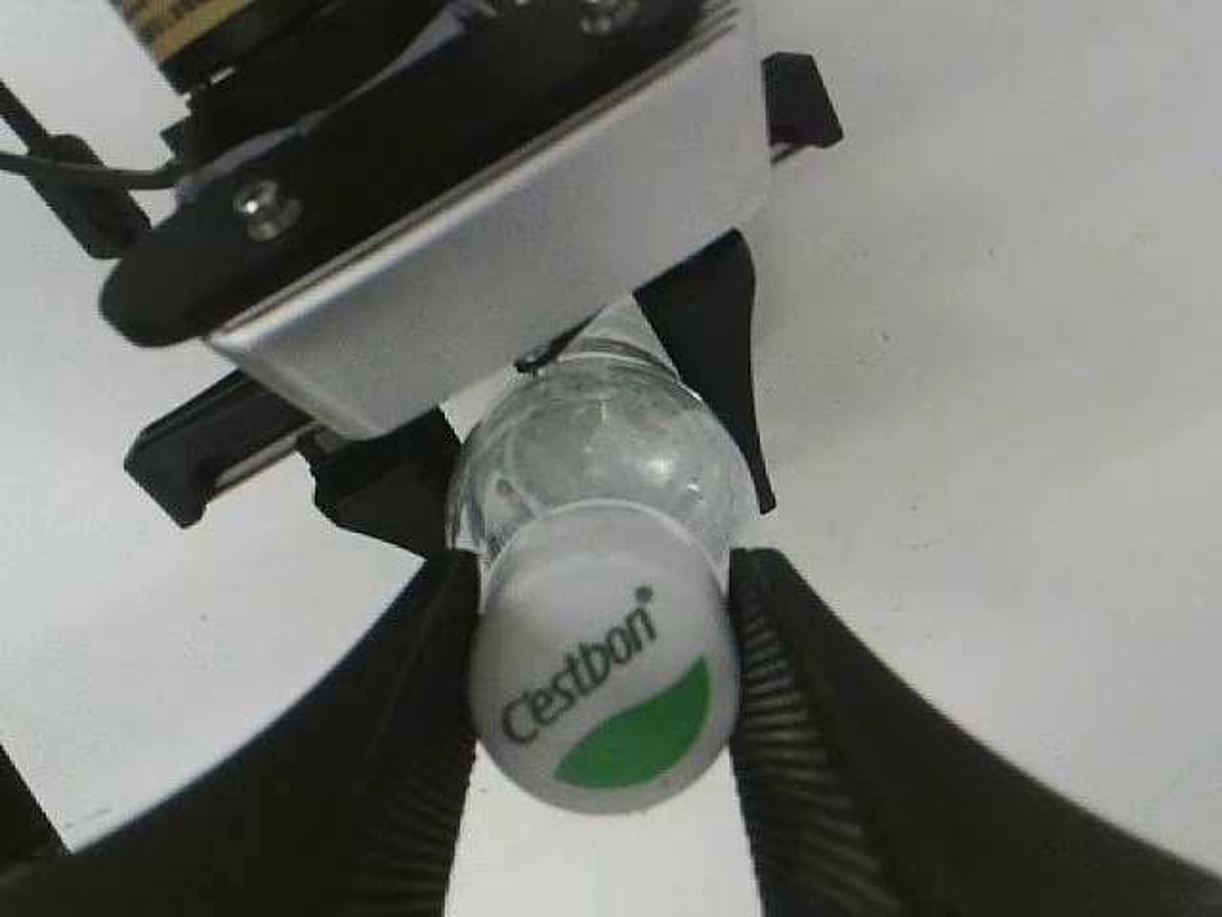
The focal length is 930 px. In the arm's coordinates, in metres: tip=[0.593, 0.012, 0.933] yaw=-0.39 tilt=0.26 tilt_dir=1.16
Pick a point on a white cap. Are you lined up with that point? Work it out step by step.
White cap: pixel (596, 692)
Where the gripper would land: (607, 621)
Offset right in the picture ≈ -0.002 m
Offset up in the picture ≈ 0.001 m
Picture right, in the arm's axes = (cos(yaw), sin(yaw)) = (cos(-0.39), sin(-0.39)) = (0.925, -0.380)
Picture up, in the arm's axes = (-sin(yaw), cos(yaw)) = (0.380, 0.925)
Move = offset right × picture right + offset up × picture up = -0.002 × (0.925, -0.380) + 0.001 × (0.380, 0.925) = (-0.001, 0.002) m
New position = tip + move = (0.593, 0.012) + (-0.001, 0.002) = (0.592, 0.014) m
Length of the move = √((-0.001)² + 0.002²) = 0.002 m
Lined up (within 0.02 m)? 0.002 < 0.02, so yes
